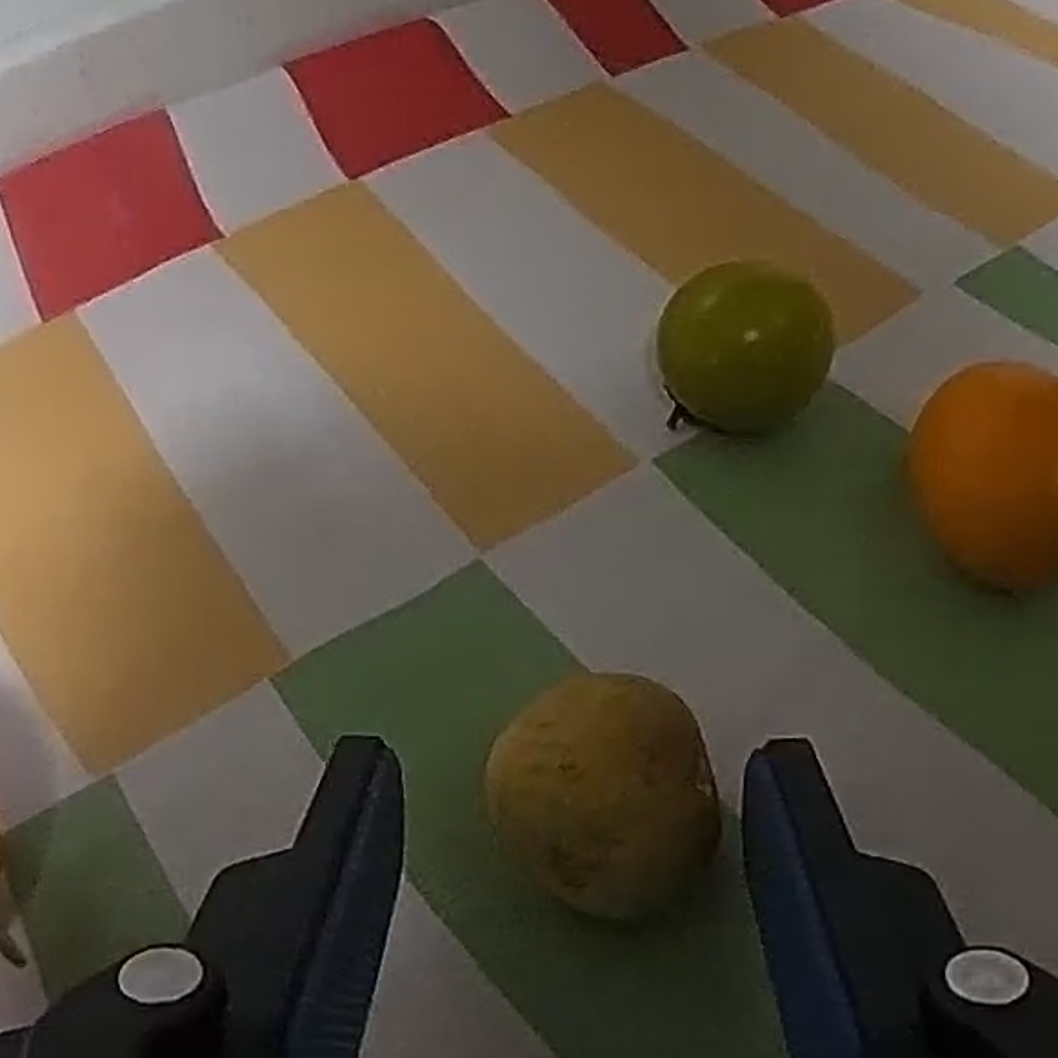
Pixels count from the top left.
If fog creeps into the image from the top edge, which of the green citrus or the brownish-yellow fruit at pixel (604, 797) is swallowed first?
The green citrus
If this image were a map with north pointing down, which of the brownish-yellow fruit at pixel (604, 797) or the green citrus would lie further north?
The brownish-yellow fruit
